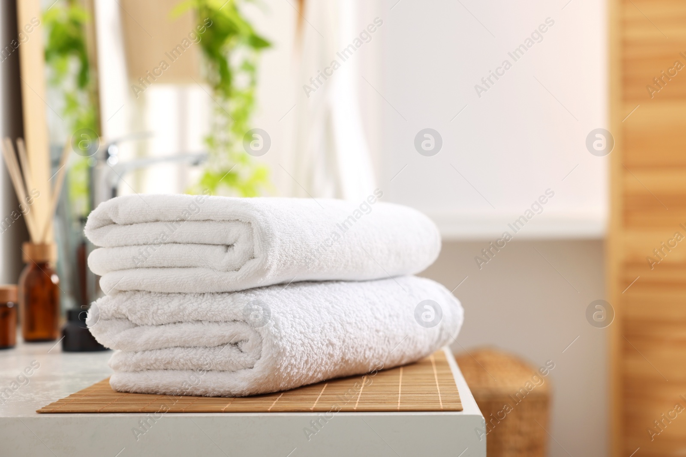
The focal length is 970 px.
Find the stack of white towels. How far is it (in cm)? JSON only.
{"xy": [260, 291], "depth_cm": 88.4}
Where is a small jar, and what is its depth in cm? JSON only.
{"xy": [39, 294], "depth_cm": 126.4}
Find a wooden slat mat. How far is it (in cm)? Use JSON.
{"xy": [308, 398], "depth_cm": 86.6}
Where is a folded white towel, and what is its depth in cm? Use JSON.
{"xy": [271, 333], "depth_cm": 84.4}
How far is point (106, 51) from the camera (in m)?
1.696
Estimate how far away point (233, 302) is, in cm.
86.2
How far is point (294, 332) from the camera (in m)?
0.862
